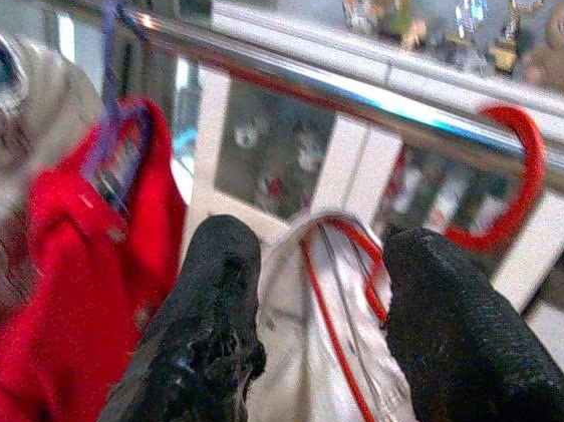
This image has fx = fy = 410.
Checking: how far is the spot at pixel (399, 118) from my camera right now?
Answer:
approx. 0.180 meters
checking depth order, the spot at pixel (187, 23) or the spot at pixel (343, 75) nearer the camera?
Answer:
the spot at pixel (343, 75)
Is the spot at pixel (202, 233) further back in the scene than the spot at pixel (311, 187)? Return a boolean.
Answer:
false
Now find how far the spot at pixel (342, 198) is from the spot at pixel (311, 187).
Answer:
approx. 0.098 meters
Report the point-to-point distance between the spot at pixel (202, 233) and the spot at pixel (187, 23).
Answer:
approx. 0.178 meters
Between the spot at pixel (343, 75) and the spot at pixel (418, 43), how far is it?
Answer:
approx. 0.788 meters
